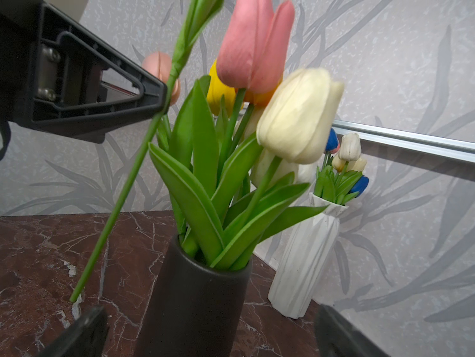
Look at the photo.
Exchanging the black vase at (195, 304) with the white ribbed vase at (314, 235), does the black vase at (195, 304) travel toward the image's left or right side? Format: JSON
Answer: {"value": "right"}
If we want the white ribbed vase at (314, 235) and the black vase at (195, 304) less likely to touch, which way should the black vase at (195, 304) be nudged sideways in the picture, right or left? Format: JSON
Answer: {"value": "left"}
Applying a synthetic depth-of-field filter focused right near the lens, which would lose more detail, the black vase at (195, 304) or the white ribbed vase at (314, 235)? Format: JSON
Answer: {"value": "the white ribbed vase"}
